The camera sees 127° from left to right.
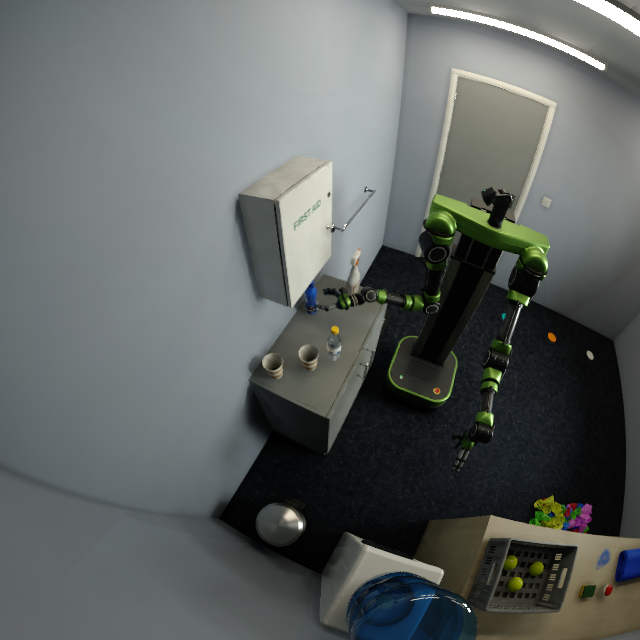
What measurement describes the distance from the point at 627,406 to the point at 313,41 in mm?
3917

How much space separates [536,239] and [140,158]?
54.04 inches

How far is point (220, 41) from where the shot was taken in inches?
17.57

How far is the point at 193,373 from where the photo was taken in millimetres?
907

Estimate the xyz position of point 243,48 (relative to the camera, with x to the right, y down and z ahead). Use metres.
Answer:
(-0.206, -0.729, 0.516)

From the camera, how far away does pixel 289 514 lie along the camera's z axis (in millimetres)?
1260

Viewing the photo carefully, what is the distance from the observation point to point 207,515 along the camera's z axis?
134.0 centimetres

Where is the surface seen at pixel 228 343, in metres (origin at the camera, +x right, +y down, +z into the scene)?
(-0.346, 0.089, 1.055)

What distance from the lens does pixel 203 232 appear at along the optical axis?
0.733m

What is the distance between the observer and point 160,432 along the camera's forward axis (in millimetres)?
816

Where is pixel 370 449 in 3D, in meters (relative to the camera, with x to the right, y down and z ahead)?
(0.346, 0.888, 1.833)

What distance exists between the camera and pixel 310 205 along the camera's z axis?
93.4 centimetres

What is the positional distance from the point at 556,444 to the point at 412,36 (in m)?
3.544

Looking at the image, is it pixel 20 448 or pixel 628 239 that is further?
pixel 628 239

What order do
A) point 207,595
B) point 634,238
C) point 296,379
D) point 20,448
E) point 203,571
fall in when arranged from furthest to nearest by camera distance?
point 634,238
point 296,379
point 203,571
point 207,595
point 20,448

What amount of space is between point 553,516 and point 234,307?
2.495m

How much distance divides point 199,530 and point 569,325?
382.1 cm

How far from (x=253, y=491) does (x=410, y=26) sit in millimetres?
3673

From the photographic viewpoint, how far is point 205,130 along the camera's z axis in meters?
0.575

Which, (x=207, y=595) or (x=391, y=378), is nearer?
(x=207, y=595)

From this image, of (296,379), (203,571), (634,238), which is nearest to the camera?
(203,571)

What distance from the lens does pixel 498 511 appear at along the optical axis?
4.763 feet

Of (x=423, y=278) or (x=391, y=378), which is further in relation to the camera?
(x=423, y=278)
